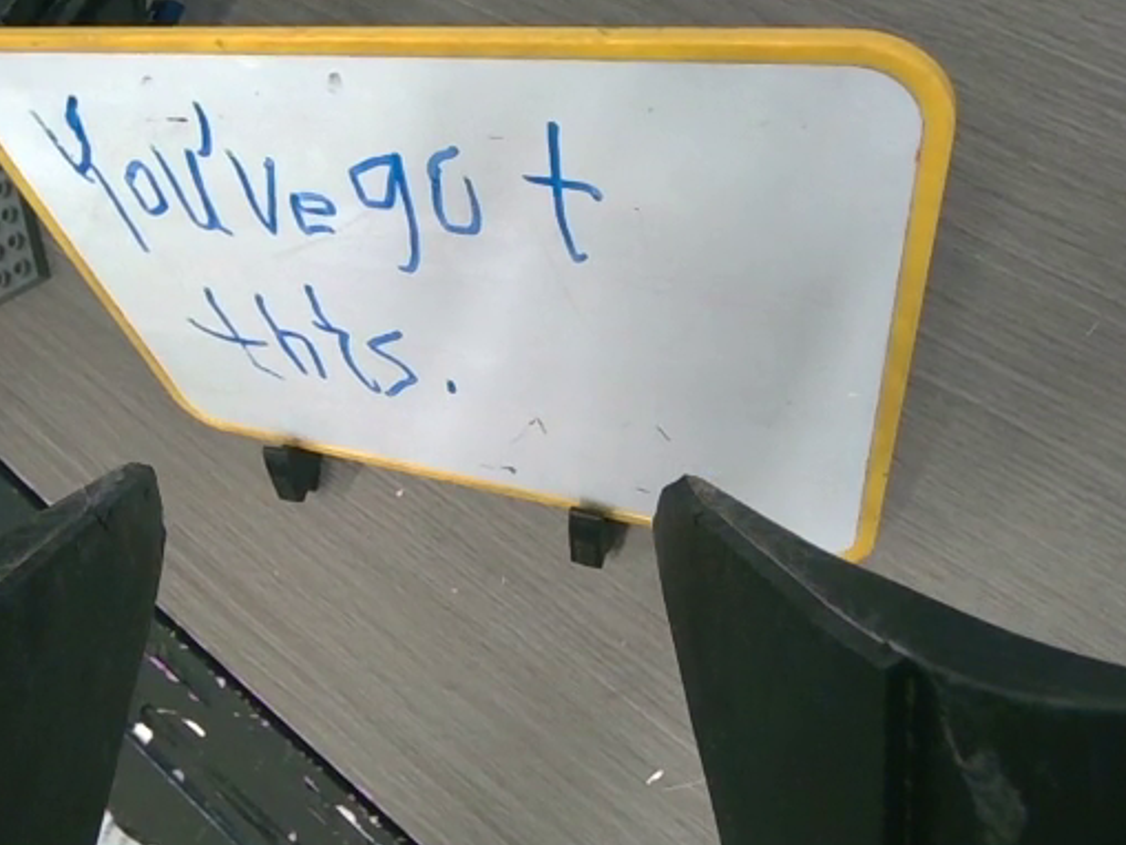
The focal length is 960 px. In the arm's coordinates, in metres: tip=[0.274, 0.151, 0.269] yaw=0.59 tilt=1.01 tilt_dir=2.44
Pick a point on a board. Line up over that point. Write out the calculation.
Board: at (498, 259)
Where the gripper would land: (674, 467)
Gap right in the image ≈ -0.027 m
Gap up in the image ≈ 0.061 m
Image right, in the arm's axes = (cos(yaw), sin(yaw)) = (cos(0.59), sin(0.59)) = (0.831, 0.556)
Image up, in the arm's axes = (-sin(yaw), cos(yaw)) = (-0.556, 0.831)
Move = gap right * image right + gap up * image up = -0.027 * (0.831, 0.556) + 0.061 * (-0.556, 0.831) = (-0.056, 0.036) m
New position = tip + move = (0.274, 0.151) + (-0.056, 0.036) = (0.218, 0.187) m
Distance to move = sqrt((-0.056)^2 + 0.036^2) = 0.067 m
Lined up before moving (within 0.02 m)? 0.067 >= 0.02, so no
